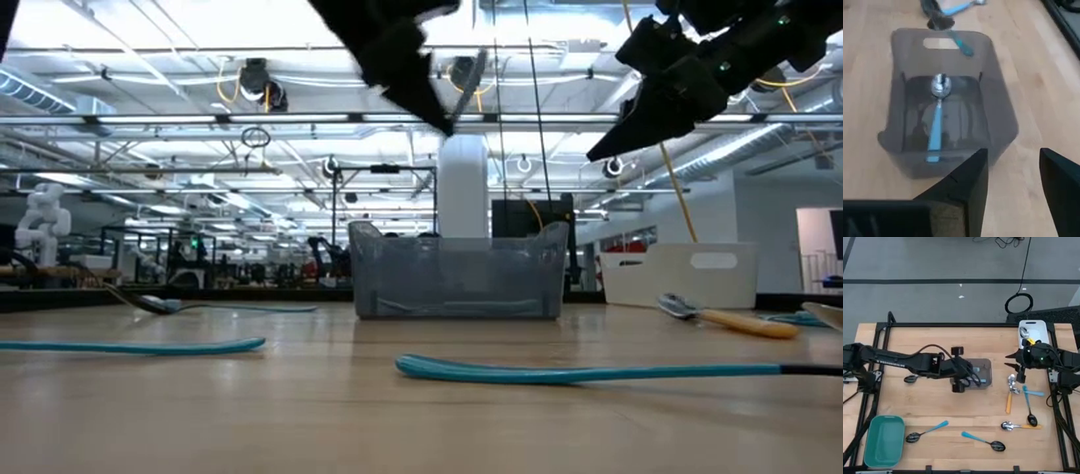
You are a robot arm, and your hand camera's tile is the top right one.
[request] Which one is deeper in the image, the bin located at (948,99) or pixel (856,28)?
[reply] pixel (856,28)
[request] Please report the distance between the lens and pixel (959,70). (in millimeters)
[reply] 368 millimeters
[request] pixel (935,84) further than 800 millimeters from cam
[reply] no
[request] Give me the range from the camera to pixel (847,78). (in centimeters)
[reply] 36 centimeters
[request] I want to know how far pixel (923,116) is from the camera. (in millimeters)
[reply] 321 millimeters
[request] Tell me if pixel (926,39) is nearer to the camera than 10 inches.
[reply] no
